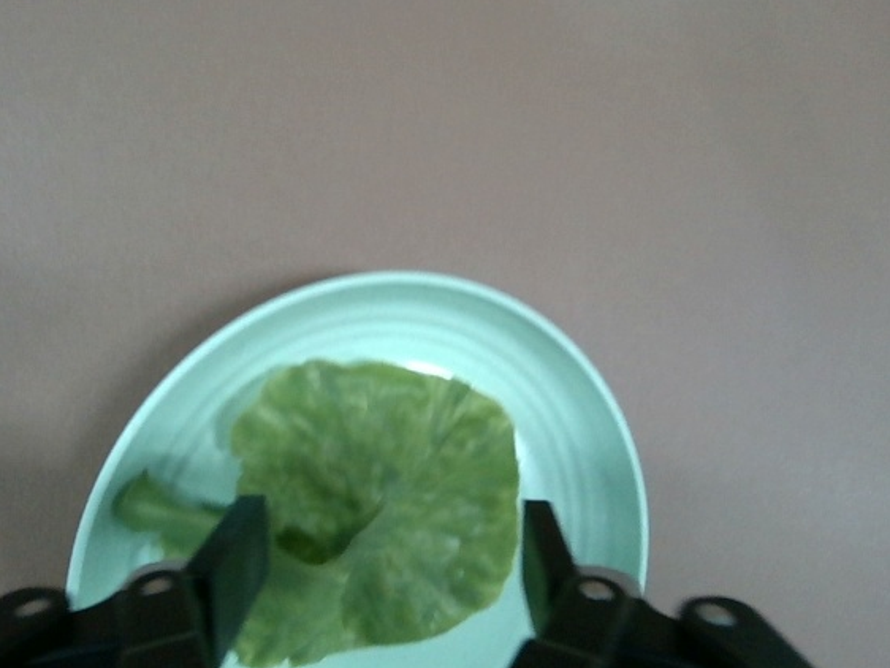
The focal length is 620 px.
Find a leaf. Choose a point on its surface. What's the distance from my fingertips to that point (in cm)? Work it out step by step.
Where the fingertips would meet: pixel (394, 542), depth ~ 16.4 cm
Leaf: pixel (380, 486), depth ~ 18.9 cm
Forward = object depth - fingertip depth = 18.9 - 16.4 = 2.5 cm
Right of the fingertips ~ -0.6 cm
Down from the fingertips ~ -0.8 cm
Straight-line distance = sqrt(forward**2 + right**2 + down**2) = sqrt(2.5**2 + (-0.6)**2 + (-0.8)**2) = 2.7 cm
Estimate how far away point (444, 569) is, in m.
0.190
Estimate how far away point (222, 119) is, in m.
0.212
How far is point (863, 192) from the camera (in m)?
0.335
